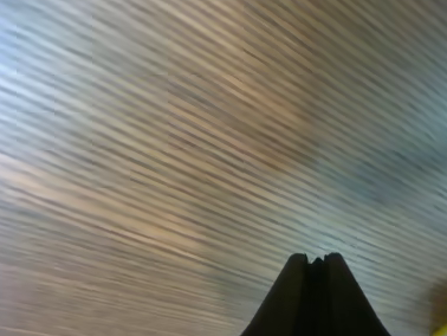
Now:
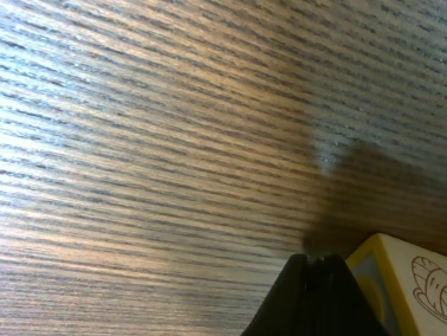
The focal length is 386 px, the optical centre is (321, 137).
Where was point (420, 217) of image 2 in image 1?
out of view
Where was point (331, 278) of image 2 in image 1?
on the gripper
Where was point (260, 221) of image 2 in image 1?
[390, 268]
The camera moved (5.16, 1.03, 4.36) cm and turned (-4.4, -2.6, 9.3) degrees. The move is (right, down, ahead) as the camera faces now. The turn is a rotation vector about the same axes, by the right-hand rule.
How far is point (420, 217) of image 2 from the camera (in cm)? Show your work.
In image 1: out of view, so can't triangulate
Depth ≈ 10.4 cm
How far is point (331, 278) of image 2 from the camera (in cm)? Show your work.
In image 1: it moves with the camera, so can't triangulate
Depth ≈ 7.7 cm
